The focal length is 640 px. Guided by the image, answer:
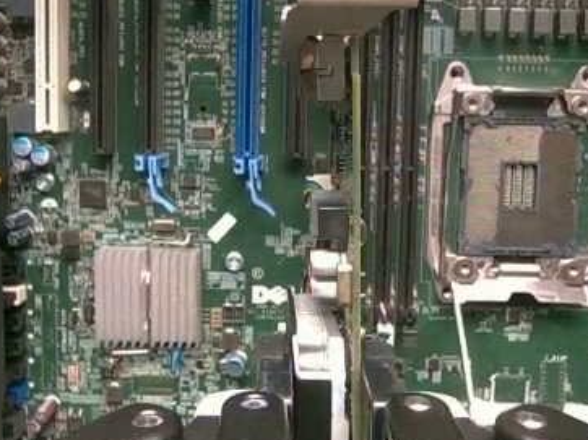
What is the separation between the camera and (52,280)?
0.280m

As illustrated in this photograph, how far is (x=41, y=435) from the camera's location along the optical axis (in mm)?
291

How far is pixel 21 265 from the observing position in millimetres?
276

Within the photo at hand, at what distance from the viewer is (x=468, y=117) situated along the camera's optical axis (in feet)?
0.874

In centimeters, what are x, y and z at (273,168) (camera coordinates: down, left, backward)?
(-2.2, 0.9, -27.3)

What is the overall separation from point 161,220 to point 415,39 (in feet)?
0.432

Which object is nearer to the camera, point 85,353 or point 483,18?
point 483,18

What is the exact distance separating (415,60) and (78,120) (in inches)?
5.69

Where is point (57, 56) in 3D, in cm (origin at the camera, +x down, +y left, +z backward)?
(-6.7, 9.6, -25.4)

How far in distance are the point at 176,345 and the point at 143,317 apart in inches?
0.75

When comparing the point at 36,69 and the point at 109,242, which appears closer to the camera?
the point at 36,69

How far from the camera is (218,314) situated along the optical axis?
0.926ft

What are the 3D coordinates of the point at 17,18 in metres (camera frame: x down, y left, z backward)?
(-0.084, 0.116, -0.259)

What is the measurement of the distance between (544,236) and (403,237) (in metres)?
0.061

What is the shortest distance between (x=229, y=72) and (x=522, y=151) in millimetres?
128

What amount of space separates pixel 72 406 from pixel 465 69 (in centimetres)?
22.6

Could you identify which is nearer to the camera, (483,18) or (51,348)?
(483,18)

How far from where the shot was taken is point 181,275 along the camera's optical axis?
275 mm

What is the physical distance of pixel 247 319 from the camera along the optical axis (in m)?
0.284

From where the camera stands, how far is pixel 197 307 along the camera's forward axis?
0.278 m

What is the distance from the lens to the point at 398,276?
0.278 meters
